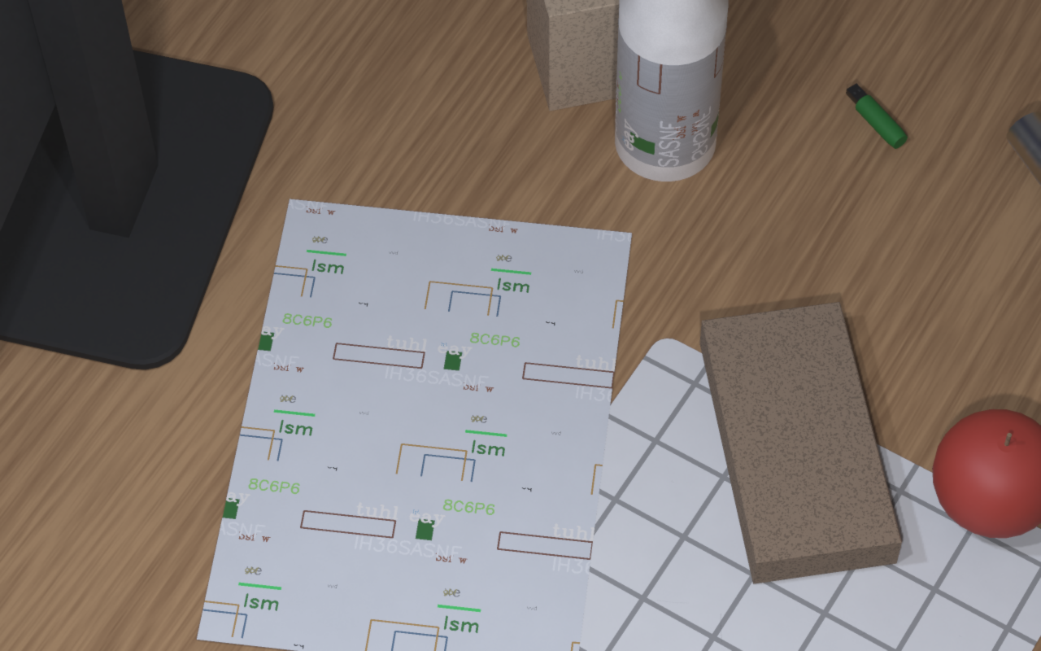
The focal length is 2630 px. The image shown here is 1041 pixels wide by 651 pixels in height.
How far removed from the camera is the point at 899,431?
151.4 cm

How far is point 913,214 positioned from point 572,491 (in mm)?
283

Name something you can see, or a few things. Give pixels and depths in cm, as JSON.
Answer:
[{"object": "box", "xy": [799, 443], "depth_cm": 147.8}]

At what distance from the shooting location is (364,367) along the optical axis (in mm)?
1539

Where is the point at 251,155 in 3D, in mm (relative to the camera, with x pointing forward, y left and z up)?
(1612, 165, 105)

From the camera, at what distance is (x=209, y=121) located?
63.97 inches

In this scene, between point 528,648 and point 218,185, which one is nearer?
point 528,648

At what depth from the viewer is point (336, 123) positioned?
1.636 m

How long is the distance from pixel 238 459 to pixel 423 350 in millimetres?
127

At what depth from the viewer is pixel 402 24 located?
1.676m

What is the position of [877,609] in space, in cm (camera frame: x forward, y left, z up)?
(145.3, -19.7, -15.7)

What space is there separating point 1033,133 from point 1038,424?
0.225 m

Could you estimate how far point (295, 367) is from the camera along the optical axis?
154.0 centimetres

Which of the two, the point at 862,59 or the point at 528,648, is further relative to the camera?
the point at 862,59

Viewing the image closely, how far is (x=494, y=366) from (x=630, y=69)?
191 mm

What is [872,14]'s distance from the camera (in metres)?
1.677

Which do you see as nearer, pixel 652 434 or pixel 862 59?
pixel 652 434

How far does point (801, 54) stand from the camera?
1660mm
